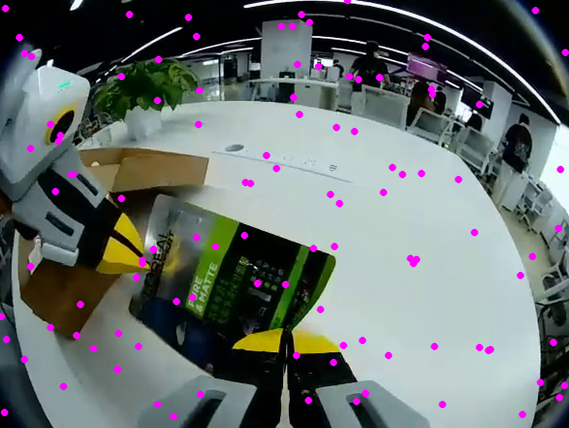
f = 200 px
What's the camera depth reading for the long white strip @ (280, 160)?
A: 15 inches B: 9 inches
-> A
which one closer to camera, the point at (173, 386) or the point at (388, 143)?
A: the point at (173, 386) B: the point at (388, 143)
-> A
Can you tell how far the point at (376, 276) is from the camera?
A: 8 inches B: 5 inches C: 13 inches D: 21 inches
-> A
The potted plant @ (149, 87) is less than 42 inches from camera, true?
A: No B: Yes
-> B
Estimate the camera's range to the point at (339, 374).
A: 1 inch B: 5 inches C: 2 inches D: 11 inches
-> C
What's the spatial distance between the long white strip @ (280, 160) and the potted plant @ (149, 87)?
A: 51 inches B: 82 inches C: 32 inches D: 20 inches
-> D
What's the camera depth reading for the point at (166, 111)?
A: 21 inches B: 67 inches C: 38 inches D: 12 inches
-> C
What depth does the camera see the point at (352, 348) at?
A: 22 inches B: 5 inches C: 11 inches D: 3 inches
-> B
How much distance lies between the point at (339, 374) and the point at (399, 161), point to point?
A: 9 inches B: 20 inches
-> B
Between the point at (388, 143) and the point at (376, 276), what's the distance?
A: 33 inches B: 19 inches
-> B
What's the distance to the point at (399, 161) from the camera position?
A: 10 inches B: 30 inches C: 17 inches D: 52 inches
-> C
